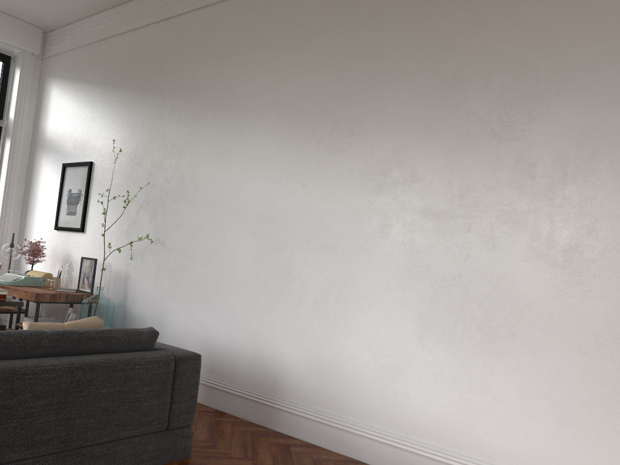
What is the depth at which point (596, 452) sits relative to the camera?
281 centimetres

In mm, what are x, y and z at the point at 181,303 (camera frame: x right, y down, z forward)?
(-1179, 541, 4942)

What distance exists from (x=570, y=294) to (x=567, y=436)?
30.1 inches

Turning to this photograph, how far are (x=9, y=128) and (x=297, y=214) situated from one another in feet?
16.0

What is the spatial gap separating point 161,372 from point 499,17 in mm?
3006

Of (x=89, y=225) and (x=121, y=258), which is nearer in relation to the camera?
(x=121, y=258)

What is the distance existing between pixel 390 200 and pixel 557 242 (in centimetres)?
113

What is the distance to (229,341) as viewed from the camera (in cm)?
452

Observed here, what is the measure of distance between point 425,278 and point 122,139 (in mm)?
3885

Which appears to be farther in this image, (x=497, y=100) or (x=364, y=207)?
(x=364, y=207)

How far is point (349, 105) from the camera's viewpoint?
13.2 ft

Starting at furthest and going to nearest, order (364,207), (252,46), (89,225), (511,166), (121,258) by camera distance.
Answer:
(89,225)
(121,258)
(252,46)
(364,207)
(511,166)

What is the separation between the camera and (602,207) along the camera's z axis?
2.91 meters

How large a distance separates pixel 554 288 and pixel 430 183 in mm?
1017

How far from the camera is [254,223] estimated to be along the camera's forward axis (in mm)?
4485

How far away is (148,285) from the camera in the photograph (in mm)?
5272

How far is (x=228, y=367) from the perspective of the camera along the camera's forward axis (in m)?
4.49

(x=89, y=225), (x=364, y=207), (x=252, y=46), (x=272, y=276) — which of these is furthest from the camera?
(x=89, y=225)

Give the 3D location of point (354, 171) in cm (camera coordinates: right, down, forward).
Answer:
(33, -54, 393)

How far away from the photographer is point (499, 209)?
3250mm

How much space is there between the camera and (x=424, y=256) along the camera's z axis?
3.52 m

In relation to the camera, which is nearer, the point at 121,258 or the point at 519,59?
the point at 519,59

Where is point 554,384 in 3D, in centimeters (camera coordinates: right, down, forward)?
(135, 77, 296)
